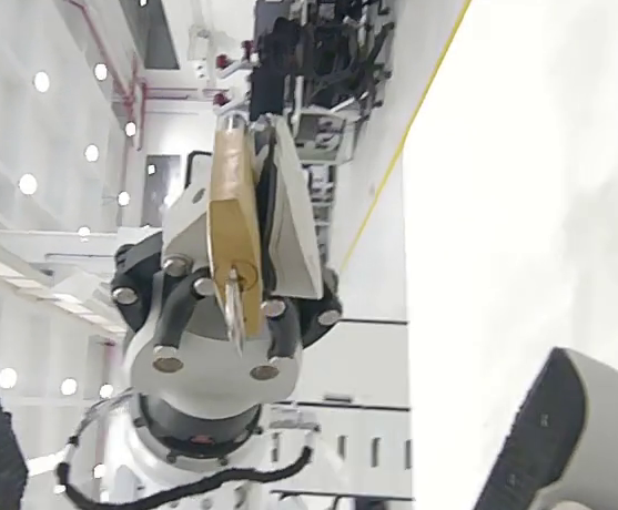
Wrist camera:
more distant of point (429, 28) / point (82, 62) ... point (82, 62)
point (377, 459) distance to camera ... 208 cm
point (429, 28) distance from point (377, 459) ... 258 cm
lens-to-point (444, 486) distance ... 49 cm
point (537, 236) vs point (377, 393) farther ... point (377, 393)
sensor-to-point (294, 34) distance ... 490 cm
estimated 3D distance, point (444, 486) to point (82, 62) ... 625 cm
